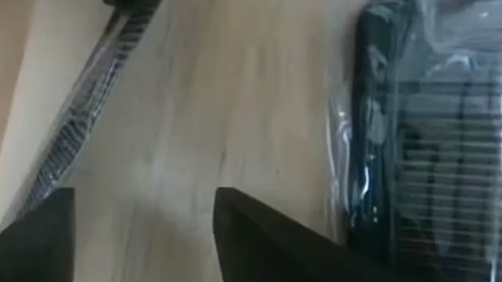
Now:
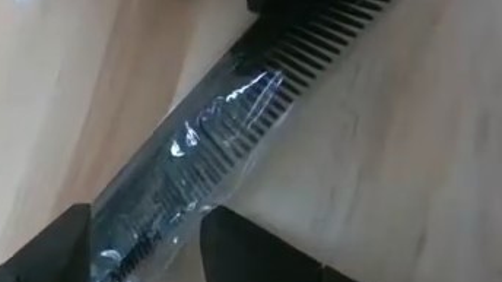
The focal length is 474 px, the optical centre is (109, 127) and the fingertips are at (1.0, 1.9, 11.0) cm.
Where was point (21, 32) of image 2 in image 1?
out of view
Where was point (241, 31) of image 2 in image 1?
[103, 23]
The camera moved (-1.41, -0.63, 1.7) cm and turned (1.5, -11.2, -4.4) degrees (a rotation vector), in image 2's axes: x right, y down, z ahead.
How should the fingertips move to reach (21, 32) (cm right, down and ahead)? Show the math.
Same point in image 1: out of view, so can't triangulate
Depth ≈ 16.1 cm
Right of the camera = (x - centre x) · depth / focal length = (21 - 109) · 16.1 / 474 = -3.0 cm
Down from the camera = (y - centre y) · depth / focal length = (32 - 127) · 16.1 / 474 = -3.2 cm
Offset = (right, down, depth) - fingertips = (-3.0, -3.2, 16.1) - (1.0, 1.9, 11.0) = (-4.0, -5.1, 5.1) cm
Between the fingers? no
